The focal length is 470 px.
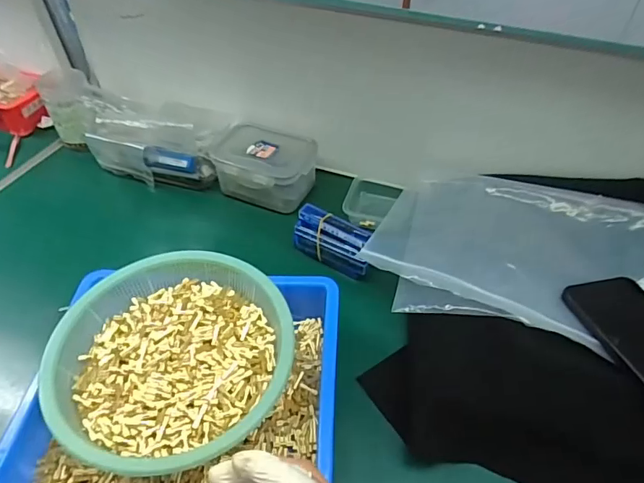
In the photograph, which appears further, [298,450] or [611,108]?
[611,108]

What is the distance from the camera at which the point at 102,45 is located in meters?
0.666

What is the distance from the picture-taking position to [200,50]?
2.223 feet

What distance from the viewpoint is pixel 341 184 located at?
629 millimetres

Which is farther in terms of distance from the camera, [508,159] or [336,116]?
[336,116]

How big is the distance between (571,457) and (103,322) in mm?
405

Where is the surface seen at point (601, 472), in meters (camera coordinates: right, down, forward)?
(0.212, 0.175, 0.351)

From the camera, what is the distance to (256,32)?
67.6cm

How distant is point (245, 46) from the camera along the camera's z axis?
2.234ft

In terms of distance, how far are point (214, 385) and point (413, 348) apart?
18.6 cm

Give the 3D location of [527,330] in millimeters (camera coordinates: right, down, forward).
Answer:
(182, 79, 412)

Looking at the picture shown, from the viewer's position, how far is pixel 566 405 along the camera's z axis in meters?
0.377

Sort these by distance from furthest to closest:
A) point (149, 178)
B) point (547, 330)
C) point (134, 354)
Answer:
point (149, 178) > point (547, 330) > point (134, 354)

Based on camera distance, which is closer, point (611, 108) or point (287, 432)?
point (287, 432)

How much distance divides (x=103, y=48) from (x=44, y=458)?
0.538m

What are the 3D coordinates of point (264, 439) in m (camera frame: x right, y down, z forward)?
(-0.048, 0.168, 0.401)

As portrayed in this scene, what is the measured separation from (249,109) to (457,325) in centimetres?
45.5

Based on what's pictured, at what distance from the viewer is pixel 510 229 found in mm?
493

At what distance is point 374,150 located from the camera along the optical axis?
26.13 inches

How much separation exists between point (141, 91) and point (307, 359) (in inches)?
18.87

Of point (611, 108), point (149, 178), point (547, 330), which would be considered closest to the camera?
point (547, 330)

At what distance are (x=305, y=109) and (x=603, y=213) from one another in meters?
0.417

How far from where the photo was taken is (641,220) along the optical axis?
1.609 feet
